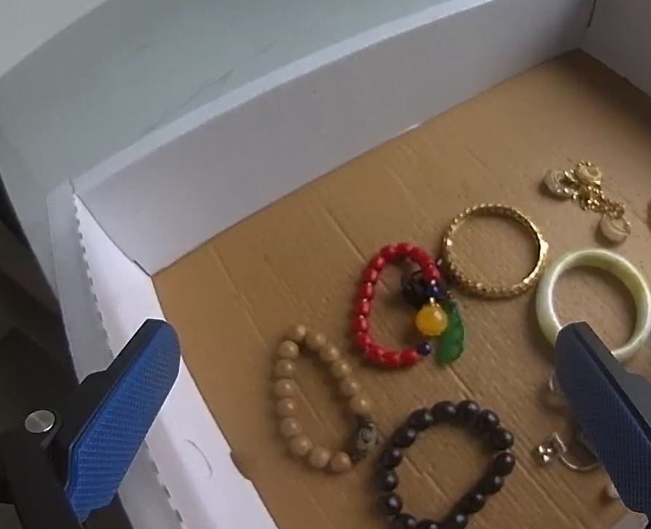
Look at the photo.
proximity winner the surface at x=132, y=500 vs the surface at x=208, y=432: The surface at x=132, y=500
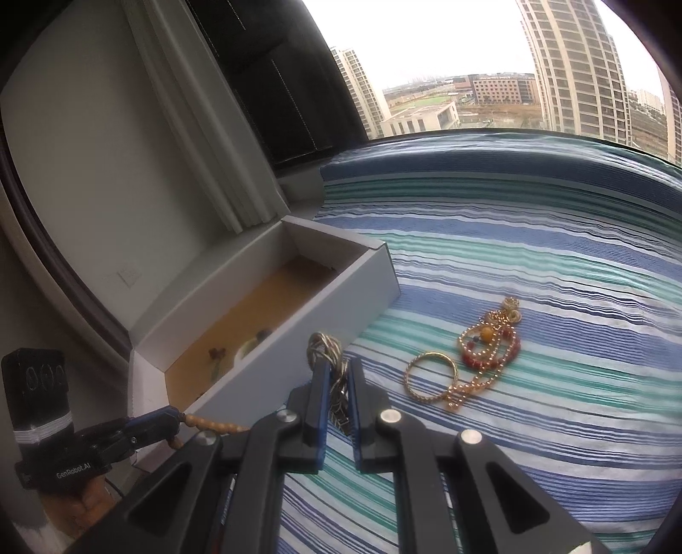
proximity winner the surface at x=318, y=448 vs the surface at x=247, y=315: The surface at x=318, y=448
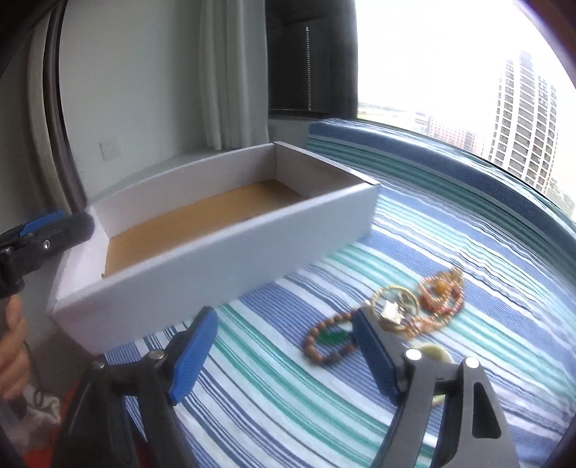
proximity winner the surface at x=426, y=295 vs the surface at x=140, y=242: The surface at x=426, y=295
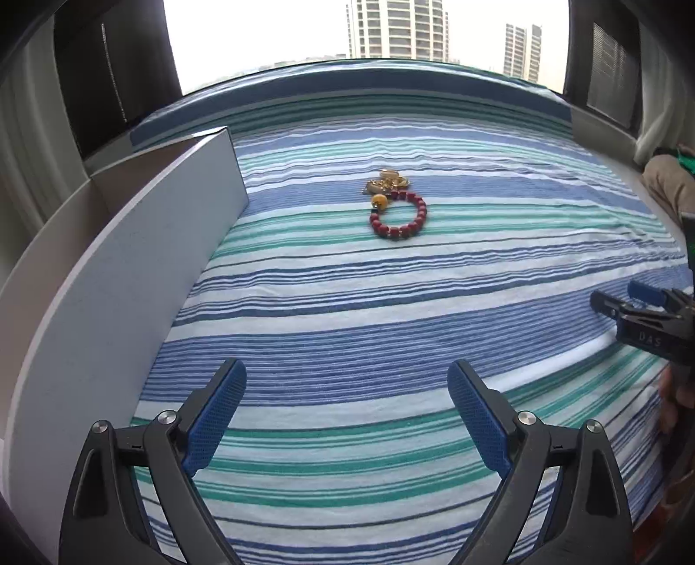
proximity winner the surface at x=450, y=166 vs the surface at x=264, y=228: The surface at x=264, y=228
